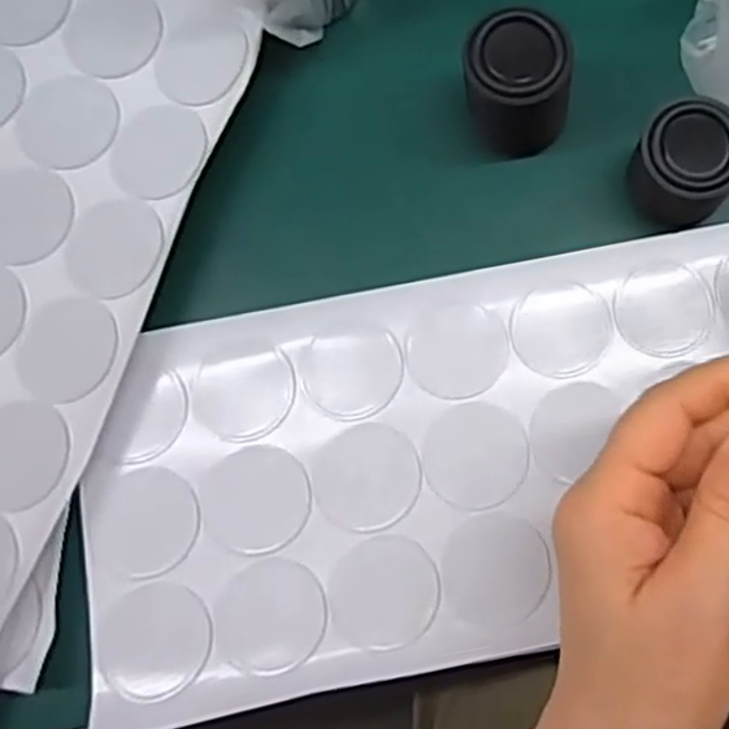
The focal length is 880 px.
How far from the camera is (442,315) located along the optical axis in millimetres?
347

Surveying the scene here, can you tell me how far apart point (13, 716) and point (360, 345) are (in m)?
0.172

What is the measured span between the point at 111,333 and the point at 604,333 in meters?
0.187

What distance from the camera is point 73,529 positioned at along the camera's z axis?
0.359 m

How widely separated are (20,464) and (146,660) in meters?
0.084

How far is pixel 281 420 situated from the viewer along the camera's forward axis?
0.353m

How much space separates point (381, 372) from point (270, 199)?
8.1 cm

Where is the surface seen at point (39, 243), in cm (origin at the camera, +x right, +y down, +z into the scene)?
(-12.1, -5.1, 37.4)

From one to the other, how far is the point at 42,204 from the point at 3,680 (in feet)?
0.565

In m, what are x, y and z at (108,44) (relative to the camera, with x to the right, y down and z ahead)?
(-0.101, -0.135, 0.381)

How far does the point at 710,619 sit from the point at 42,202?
0.958 feet

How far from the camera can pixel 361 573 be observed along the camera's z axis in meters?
0.343

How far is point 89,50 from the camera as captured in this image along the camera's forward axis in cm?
38.2

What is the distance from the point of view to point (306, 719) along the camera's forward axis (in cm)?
95.3

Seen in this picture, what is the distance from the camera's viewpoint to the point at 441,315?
347 millimetres

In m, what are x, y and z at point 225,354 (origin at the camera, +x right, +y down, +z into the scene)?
(-0.049, -0.007, 0.362)

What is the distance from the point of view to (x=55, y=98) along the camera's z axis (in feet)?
1.251

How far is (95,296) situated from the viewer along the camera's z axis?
367mm
